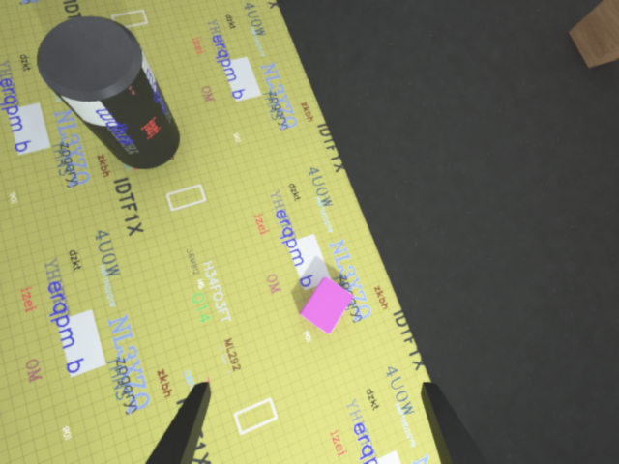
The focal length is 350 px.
depth to the block at (326, 304) - 0.319m
the can at (109, 89) distance from viewpoint - 0.228m
the can at (109, 89) to the block at (326, 304) dist - 0.236m
point (106, 15) z distance from camera - 0.374m
point (260, 176) z-depth - 0.356m
point (360, 334) camera depth - 0.334m
line length point (106, 15) to point (520, 15) - 1.957m
camera depth of point (366, 181) - 1.366m
